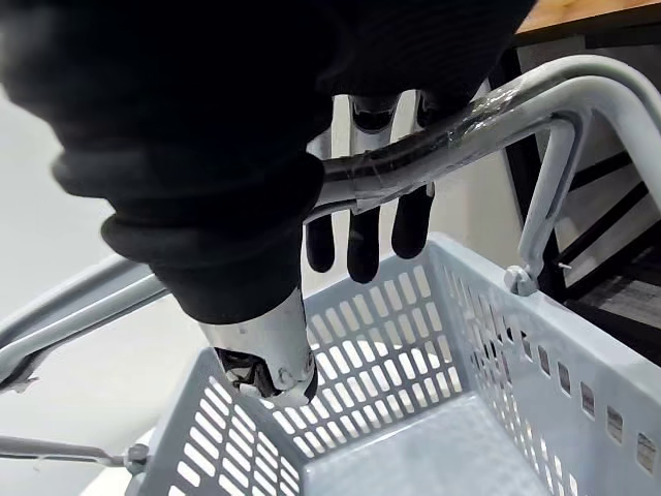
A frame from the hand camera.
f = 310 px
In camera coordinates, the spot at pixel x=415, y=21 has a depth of 0.048 meters.
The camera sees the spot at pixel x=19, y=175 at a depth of 0.446 meters.
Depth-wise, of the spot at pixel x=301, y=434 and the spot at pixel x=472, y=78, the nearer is the spot at pixel x=472, y=78.
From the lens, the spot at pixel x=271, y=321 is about 0.079 meters away.
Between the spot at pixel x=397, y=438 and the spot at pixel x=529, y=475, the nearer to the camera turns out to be the spot at pixel x=529, y=475.
